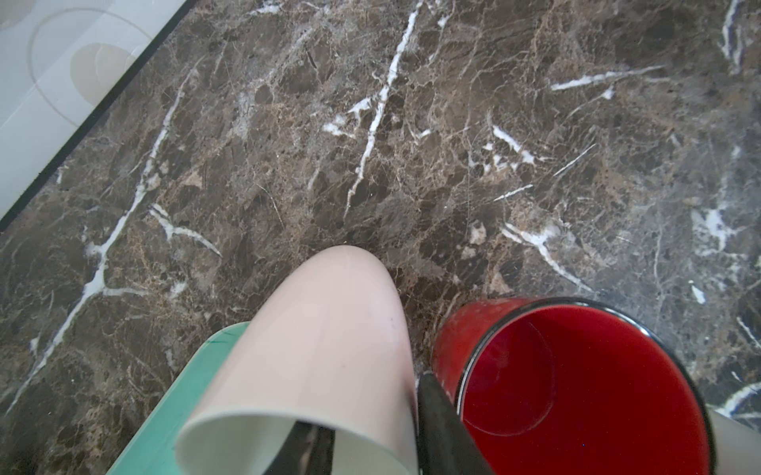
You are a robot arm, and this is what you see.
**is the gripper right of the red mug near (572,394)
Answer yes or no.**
no

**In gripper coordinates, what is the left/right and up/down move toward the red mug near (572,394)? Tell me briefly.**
It's 111 mm to the right and 55 mm down.

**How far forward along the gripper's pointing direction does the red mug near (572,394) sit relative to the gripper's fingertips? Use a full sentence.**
The approach-axis offset between the TCP and the red mug near (572,394) is 35 mm.

